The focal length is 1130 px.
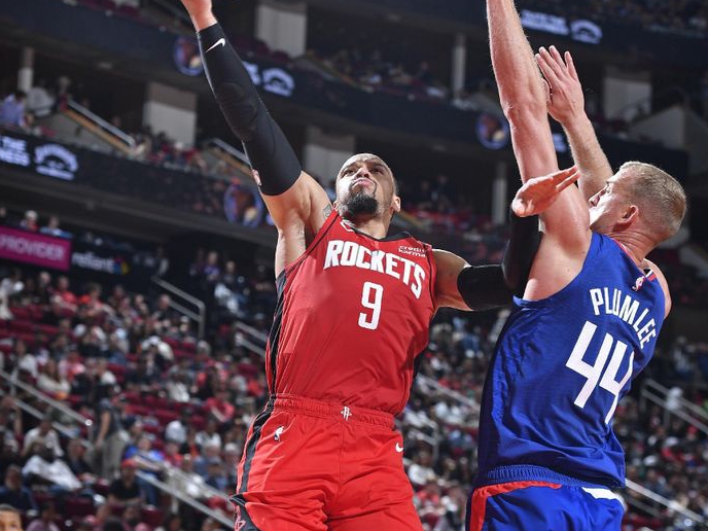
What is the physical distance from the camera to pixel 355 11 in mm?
29502

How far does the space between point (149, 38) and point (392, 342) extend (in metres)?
21.1

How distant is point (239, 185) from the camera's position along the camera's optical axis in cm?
2357

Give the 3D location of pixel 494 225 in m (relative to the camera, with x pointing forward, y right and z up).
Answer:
(27.46, 3.41, 0.96)

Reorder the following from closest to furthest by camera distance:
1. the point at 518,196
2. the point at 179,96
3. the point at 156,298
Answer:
the point at 518,196, the point at 156,298, the point at 179,96

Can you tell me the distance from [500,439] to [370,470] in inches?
23.6

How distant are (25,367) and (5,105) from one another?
8832mm

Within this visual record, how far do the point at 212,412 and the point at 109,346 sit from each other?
185cm

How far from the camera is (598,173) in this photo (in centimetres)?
417

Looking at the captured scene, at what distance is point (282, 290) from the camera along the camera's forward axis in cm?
417

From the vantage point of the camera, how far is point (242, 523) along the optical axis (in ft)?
12.2

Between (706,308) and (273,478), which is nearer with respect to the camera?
(273,478)

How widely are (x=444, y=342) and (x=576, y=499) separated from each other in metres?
19.1

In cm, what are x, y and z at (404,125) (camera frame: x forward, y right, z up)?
(2771, 125, 344)

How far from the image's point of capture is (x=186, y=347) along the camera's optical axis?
18.2m

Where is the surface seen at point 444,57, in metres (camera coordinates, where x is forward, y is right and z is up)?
(32.31, 2.57, 5.95)

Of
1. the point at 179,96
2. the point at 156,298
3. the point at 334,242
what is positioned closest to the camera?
the point at 334,242

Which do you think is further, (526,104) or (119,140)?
(119,140)

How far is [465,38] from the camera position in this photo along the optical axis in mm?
31399

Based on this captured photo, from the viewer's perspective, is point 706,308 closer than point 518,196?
No

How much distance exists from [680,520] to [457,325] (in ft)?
25.6

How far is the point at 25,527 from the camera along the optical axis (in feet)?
33.8

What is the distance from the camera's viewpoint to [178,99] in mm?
26436
